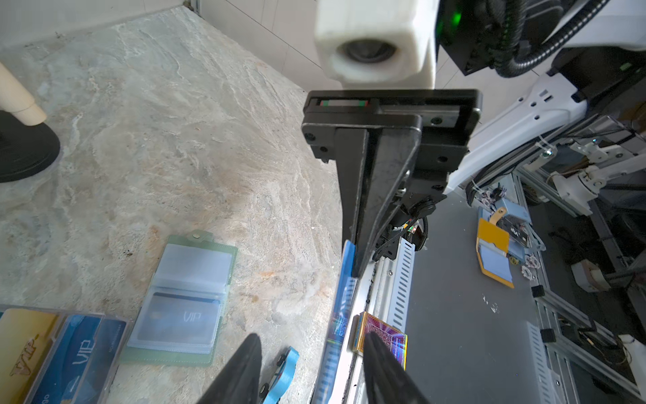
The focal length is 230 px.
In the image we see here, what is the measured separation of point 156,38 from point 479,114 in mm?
722

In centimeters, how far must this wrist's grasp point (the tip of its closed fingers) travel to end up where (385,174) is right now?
8.8

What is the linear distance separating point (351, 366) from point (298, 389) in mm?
91

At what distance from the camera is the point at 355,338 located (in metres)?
0.380

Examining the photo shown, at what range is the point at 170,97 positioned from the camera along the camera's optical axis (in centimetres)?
47.9

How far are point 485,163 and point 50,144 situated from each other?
26.66 inches

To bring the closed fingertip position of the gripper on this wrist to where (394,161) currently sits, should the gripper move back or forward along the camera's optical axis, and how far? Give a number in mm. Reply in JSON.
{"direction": "forward", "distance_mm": 28}

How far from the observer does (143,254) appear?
1.079 feet

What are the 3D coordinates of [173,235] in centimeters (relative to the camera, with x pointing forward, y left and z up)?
(35.2, 21.5, -3.0)

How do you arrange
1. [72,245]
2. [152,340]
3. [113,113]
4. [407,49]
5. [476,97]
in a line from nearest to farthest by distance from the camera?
1. [407,49]
2. [476,97]
3. [152,340]
4. [72,245]
5. [113,113]

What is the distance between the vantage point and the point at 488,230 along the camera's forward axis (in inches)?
25.93

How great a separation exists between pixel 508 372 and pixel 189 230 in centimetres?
68.6

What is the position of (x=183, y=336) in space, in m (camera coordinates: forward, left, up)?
(0.295, 0.167, -0.148)

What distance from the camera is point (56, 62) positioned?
41.9 centimetres

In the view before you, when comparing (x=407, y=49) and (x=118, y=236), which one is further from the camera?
(x=118, y=236)

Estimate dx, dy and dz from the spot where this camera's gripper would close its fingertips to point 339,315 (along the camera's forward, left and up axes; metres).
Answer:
(0.023, -0.016, 0.002)

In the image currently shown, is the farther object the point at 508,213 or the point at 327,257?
the point at 508,213

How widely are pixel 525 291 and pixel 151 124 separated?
98.5cm

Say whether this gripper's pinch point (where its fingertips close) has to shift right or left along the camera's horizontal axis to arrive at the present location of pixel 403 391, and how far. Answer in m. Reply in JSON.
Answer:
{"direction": "right", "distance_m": 0.026}

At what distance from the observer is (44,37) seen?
0.437 metres

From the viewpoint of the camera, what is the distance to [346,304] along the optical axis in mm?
122

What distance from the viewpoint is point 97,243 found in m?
0.314

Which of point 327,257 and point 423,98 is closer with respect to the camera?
point 423,98

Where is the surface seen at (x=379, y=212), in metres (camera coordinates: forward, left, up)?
(0.126, -0.038, 0.001)

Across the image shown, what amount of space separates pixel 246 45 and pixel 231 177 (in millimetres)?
523

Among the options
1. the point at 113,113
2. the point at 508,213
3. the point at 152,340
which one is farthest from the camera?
the point at 508,213

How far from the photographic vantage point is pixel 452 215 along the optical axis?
2.147ft
